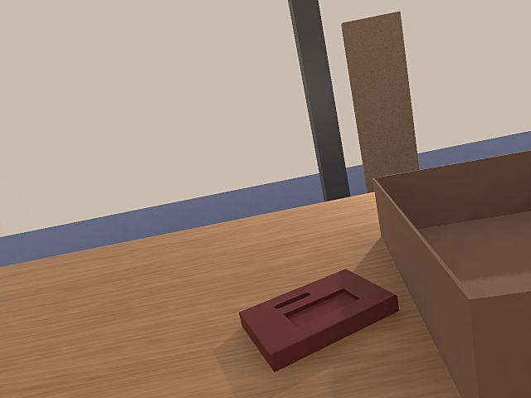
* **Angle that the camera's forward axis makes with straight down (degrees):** 78
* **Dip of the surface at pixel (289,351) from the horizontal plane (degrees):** 89
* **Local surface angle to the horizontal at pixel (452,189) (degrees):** 90
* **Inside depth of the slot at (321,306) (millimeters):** 3
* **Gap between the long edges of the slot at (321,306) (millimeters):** 20
